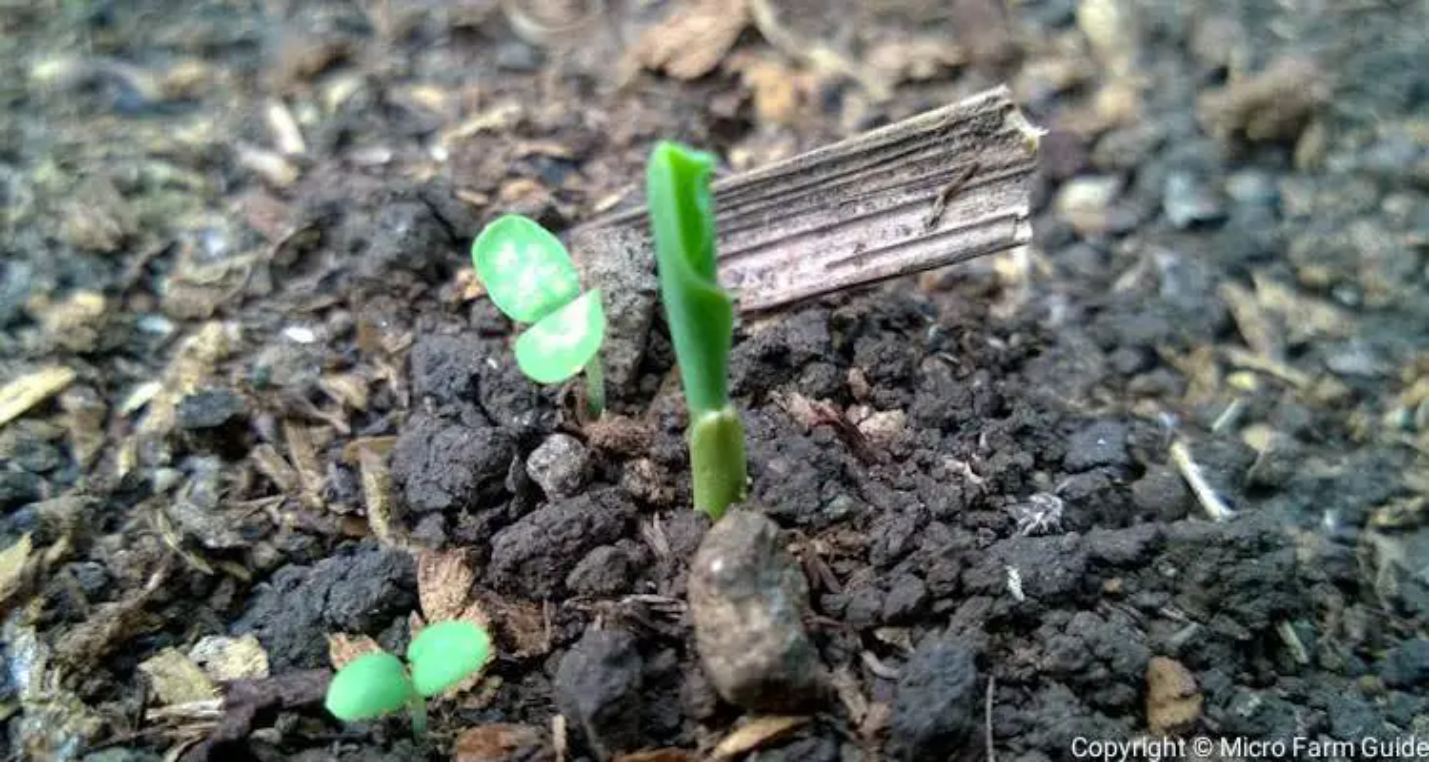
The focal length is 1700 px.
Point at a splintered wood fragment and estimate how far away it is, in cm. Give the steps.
Pixel: (862, 206)
Opposite edges: (587, 263), (1033, 164)
Size in the image = √((1033 - 587)² + (263 - 164)²) = 457 px
Real size ≈ 4.1 cm
Depth = focal length × real size / size in the image = 1700 × 4.1 / 457 = 15.3 cm
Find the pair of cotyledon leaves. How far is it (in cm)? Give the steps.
Pixel: (540, 298)
Opposite edges: (498, 220), (580, 370)
Size in the image = √((580 - 498)² + (370 - 220)²) = 171 px
Real size ≈ 1.4 cm
Depth = focal length × real size / size in the image = 1700 × 1.4 / 171 = 13.9 cm
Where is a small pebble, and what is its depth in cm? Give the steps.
Pixel: (753, 616)
Opposite edges: (728, 513), (776, 711)
Size in the image = √((776 - 728)² + (711 - 513)²) = 204 px
Real size ≈ 1.5 cm
Depth = focal length × real size / size in the image = 1700 × 1.5 / 204 = 12.5 cm
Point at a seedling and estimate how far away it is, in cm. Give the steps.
Pixel: (696, 320)
Opposite edges: (665, 141), (723, 515)
Size in the image = √((723 - 665)² + (515 - 141)²) = 378 px
Real size ≈ 2.7 cm
Depth = focal length × real size / size in the image = 1700 × 2.7 / 378 = 12.1 cm
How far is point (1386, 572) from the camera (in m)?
0.155
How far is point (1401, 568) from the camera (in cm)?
15.5
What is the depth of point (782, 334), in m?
0.152
